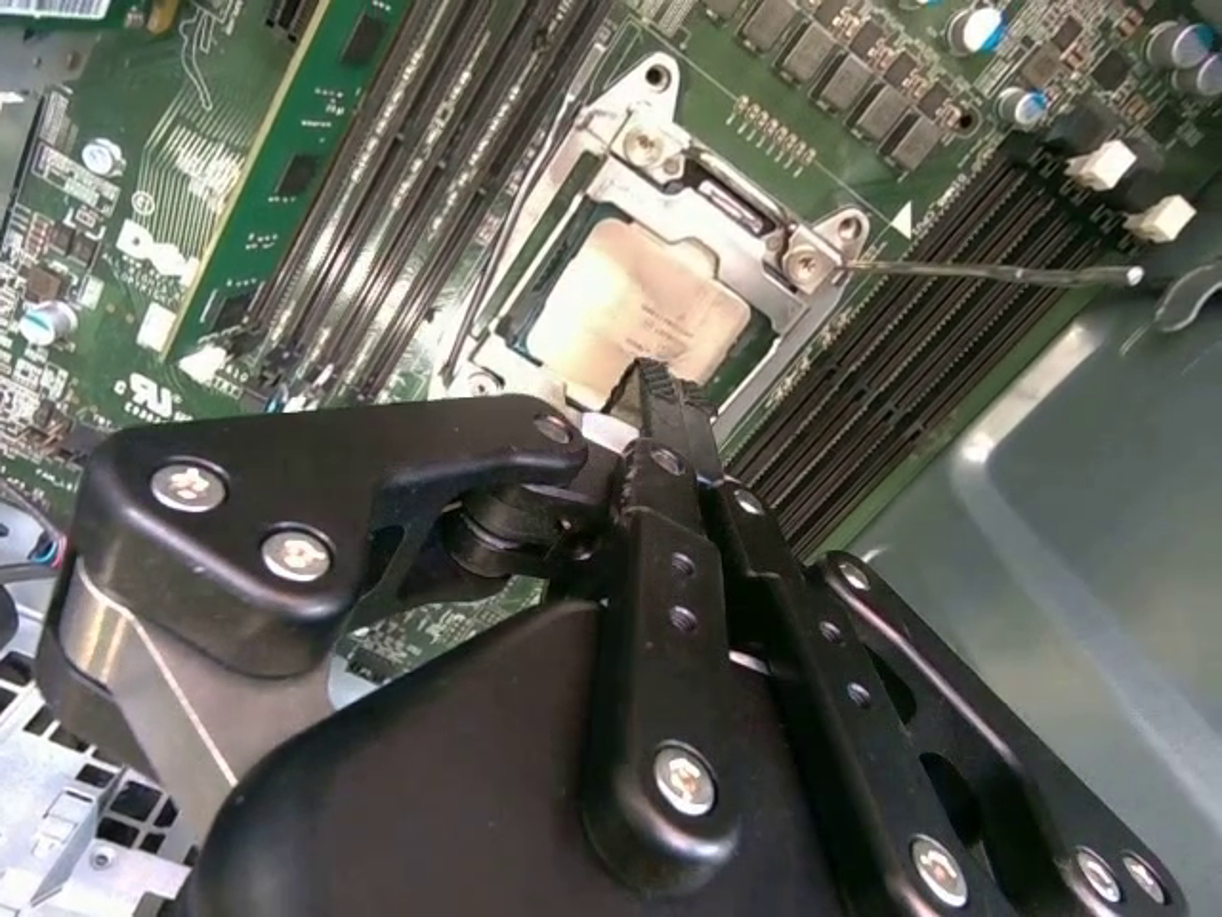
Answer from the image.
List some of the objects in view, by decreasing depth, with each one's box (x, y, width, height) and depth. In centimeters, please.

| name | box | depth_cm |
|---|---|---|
| green motherboard | [0, 0, 1222, 550] | 19.8 |
| black memory slot | [731, 153, 388, 401] | 19.0 |
| silver capacitor | [17, 300, 61, 48] | 17.7 |
| metal CPU socket | [525, 218, 225, 191] | 17.6 |
| white connector | [178, 344, 51, 42] | 16.9 |
| black memory slot | [248, 0, 222, 334] | 16.8 |
| silver capacitor | [80, 138, 46, 40] | 16.6 |
| white connector | [1125, 195, 72, 50] | 15.9 |
| silver capacitor | [997, 88, 51, 42] | 15.8 |
| black memory slot | [357, 0, 256, 399] | 15.8 |
| black memory slot | [313, 0, 241, 373] | 15.7 |
| silver capacitor | [1146, 21, 66, 50] | 15.5 |
| white connector | [1065, 139, 71, 52] | 15.4 |
| silver capacitor | [945, 6, 59, 51] | 15.1 |

